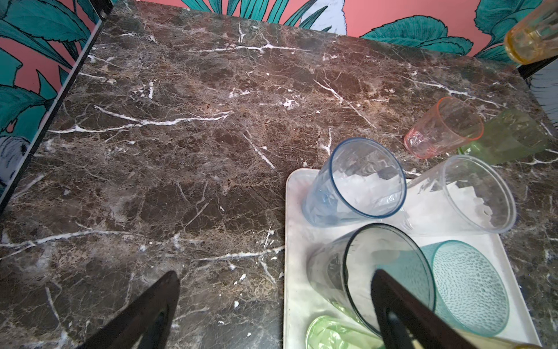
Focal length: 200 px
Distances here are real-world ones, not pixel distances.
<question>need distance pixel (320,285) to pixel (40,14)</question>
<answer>61.8 cm</answer>
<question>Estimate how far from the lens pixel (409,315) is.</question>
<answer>6.9 cm</answer>
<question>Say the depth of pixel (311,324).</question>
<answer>26.2 cm</answer>
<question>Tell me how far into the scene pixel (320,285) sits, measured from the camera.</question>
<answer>22.9 cm</answer>
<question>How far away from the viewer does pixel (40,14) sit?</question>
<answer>34.9 cm</answer>
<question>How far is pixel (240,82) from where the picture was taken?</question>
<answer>41.1 cm</answer>
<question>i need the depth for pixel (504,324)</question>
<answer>18.5 cm</answer>
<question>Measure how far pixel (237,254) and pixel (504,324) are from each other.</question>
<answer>28.8 cm</answer>
